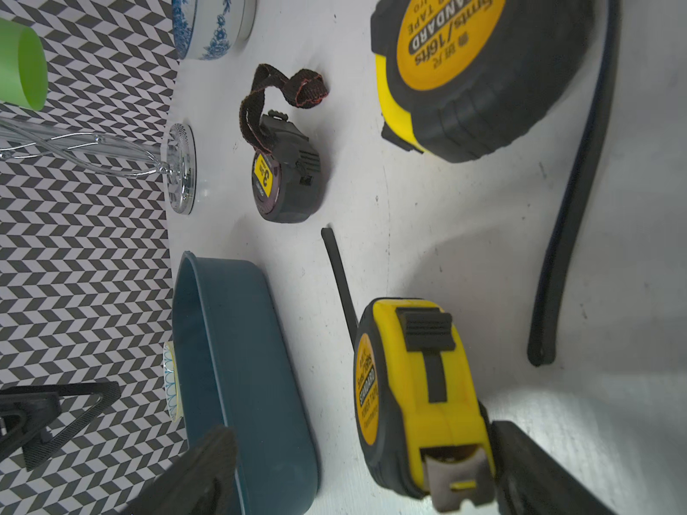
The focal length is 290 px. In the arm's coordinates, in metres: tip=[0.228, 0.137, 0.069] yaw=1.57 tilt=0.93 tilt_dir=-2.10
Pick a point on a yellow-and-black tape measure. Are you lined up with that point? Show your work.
Yellow-and-black tape measure: pixel (422, 401)
Spot straight below the gripper: (449, 384)
Gap right in the picture ≈ 0.020 m, ignoring height (the point only appears left of the landing spot because of the viewpoint)
Gap up in the picture ≈ 0.016 m, ignoring height (the point only appears below the landing spot because of the viewpoint)
Picture right, in the arm's axes = (cos(yaw), sin(yaw)) = (cos(1.57), sin(1.57)) = (0.001, 1.000)
Picture up, in the arm's axes = (-sin(yaw), cos(yaw)) = (-1.000, 0.001)
Move = gap right × picture right + gap up × picture up = 0.020 × (0.001, 1.000) + 0.016 × (-1.000, 0.001) = (-0.016, 0.020) m
Goal = tip + move = (0.228, 0.137) + (-0.016, 0.020) = (0.212, 0.157) m
Length of the move = √((-0.016)² + 0.020²) = 0.026 m
Lined up (within 0.02 m)? 0.026 ≥ 0.02, so no
